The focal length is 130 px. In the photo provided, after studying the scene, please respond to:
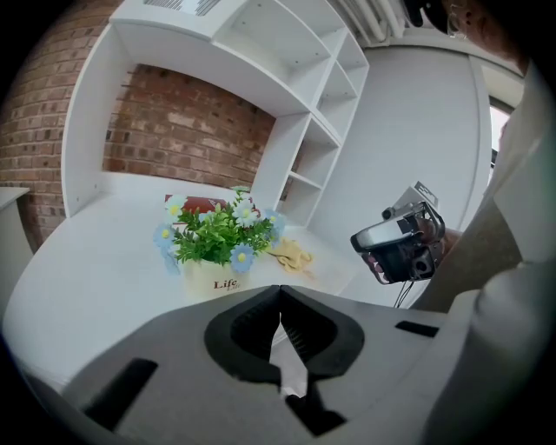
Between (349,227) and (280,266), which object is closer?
(280,266)

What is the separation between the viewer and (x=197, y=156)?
52.5cm

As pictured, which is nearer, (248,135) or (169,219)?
(169,219)

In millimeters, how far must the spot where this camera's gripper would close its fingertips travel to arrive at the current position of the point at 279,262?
278

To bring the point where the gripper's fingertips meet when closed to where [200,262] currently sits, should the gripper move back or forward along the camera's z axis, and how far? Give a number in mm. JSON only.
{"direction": "forward", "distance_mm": 60}

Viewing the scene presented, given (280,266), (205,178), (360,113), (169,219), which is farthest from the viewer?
(360,113)

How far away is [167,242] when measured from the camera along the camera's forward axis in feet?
0.430

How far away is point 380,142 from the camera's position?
69.2 cm

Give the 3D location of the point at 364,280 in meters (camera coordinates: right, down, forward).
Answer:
(0.594, 0.411, 0.771)

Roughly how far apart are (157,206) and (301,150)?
2.702 ft

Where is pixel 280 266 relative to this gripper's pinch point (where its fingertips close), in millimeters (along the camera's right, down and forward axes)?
(-4, 77, 255)

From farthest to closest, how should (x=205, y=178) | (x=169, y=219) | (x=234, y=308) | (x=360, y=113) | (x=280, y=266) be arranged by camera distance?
(x=360, y=113)
(x=205, y=178)
(x=280, y=266)
(x=169, y=219)
(x=234, y=308)

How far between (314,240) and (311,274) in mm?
286

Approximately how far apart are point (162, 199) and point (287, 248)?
50.9 cm

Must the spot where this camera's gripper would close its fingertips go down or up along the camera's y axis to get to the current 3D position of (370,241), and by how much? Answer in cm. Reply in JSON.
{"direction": "up", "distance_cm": 2.9}

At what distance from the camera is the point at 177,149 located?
45.4 cm

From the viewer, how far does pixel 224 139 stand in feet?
1.831

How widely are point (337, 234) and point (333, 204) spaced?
9.02 inches

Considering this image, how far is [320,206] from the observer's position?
104.9cm

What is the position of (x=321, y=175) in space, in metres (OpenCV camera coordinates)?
(0.237, -0.254, 0.681)

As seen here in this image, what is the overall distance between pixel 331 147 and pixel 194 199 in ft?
2.364

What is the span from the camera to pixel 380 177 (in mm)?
715

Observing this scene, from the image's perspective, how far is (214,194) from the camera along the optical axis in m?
0.581

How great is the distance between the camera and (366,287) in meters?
0.756

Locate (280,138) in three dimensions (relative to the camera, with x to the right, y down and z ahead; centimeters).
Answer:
(0.6, -37.9, 54.3)

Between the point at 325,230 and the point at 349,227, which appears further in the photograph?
the point at 325,230

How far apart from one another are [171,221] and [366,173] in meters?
1.033
